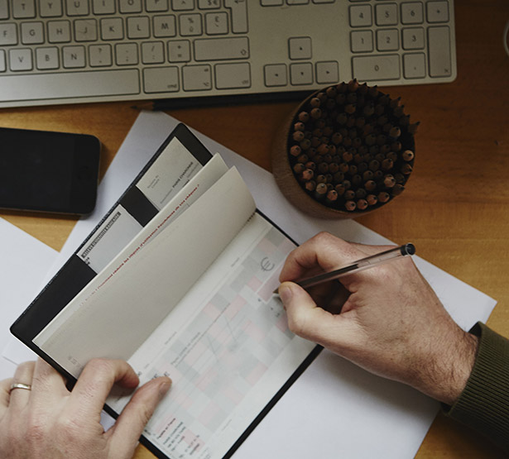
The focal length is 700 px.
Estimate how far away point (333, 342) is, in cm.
49.8
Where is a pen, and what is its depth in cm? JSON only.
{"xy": [358, 265], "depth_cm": 46.8}
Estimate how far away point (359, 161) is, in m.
0.489
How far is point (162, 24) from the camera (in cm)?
51.5
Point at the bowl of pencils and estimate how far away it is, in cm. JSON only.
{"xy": [344, 151], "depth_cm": 49.3}
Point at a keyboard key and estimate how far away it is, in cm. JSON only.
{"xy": [221, 49], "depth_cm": 51.8}
